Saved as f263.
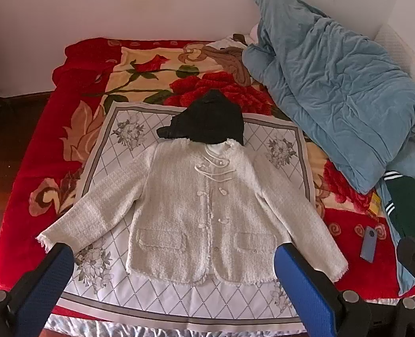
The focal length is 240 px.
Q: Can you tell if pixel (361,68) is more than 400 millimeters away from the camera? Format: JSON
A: {"answer": true}
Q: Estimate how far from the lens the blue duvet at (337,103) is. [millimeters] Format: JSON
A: {"answer_mm": 879}
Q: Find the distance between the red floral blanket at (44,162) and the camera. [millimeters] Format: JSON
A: {"answer_mm": 755}
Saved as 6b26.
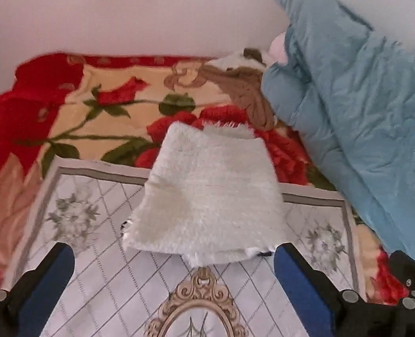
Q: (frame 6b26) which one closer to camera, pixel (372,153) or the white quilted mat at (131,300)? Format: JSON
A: {"answer": "white quilted mat at (131,300)"}
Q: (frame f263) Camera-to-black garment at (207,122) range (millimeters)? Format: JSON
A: {"answer_mm": 867}
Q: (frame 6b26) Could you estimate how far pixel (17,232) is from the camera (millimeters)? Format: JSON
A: {"answer_mm": 422}
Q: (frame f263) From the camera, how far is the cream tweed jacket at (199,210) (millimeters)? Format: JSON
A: {"answer_mm": 736}
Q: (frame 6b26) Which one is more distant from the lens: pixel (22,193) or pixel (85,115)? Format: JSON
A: {"answer": "pixel (85,115)"}
